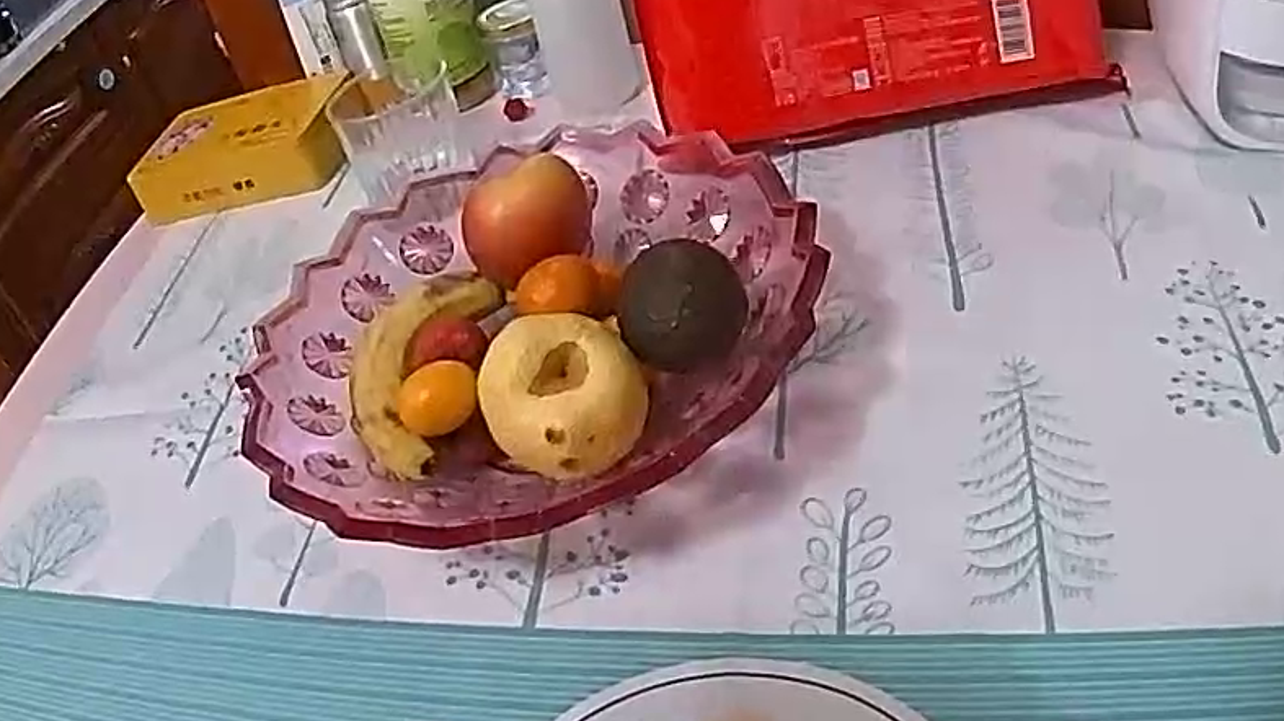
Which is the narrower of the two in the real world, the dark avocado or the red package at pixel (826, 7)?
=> dark avocado
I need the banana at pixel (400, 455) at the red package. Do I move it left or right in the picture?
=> right
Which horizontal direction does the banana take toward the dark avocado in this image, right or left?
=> right
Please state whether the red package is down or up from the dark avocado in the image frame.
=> up
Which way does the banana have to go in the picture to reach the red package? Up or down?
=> up
